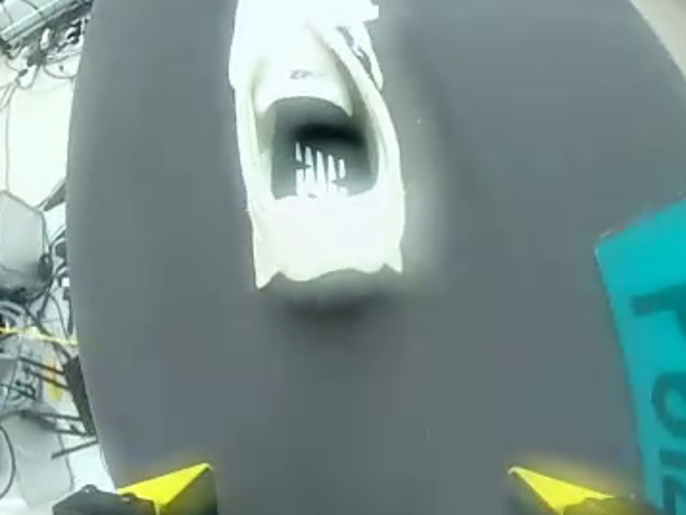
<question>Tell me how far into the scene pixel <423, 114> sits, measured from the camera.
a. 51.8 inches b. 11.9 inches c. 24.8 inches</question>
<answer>b</answer>
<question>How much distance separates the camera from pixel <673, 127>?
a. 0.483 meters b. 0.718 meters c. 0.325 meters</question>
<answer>c</answer>
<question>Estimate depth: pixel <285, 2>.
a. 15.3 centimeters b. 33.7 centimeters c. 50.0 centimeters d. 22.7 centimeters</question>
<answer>d</answer>
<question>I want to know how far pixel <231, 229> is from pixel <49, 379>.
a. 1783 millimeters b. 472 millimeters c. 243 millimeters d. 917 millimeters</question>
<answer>d</answer>
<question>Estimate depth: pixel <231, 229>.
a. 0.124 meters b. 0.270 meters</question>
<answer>b</answer>
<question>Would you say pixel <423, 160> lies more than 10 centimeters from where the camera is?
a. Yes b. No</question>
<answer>a</answer>
